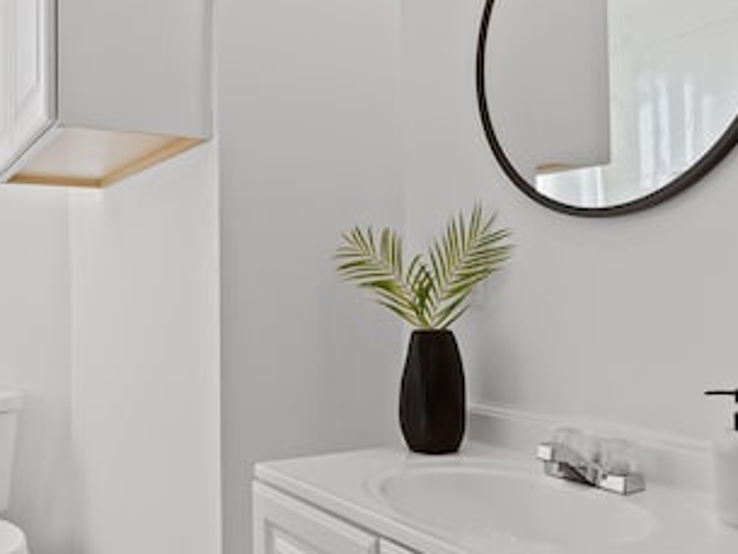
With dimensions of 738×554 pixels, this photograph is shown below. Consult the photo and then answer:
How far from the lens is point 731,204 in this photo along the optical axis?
1.22 meters

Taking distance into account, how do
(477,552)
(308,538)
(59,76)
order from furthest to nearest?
1. (59,76)
2. (308,538)
3. (477,552)

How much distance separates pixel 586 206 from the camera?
1.40 metres

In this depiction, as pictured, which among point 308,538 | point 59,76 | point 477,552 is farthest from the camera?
point 59,76

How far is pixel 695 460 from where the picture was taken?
123 centimetres

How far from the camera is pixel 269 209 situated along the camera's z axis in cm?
165

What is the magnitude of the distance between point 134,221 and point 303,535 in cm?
112

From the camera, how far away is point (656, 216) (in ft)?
4.32

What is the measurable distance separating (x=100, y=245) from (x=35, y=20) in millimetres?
916

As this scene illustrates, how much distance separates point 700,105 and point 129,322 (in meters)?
1.44

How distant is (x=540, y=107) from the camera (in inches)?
59.2

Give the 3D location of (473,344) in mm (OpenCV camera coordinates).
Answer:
(196, 132, 1639)

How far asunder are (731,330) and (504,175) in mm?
507

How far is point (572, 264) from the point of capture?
1.44m

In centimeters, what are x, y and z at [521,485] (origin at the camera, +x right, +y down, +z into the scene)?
(23, 33, 134)

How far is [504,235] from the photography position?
156 cm

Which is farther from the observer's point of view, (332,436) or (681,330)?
(332,436)

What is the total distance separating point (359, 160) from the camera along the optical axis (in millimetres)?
1767

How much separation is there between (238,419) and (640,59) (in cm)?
95

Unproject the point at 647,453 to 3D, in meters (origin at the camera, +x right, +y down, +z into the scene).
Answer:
(0.41, 0.26, 1.29)

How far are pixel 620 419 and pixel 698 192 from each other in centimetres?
37

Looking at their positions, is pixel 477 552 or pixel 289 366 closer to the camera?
pixel 477 552

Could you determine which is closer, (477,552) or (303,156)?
(477,552)
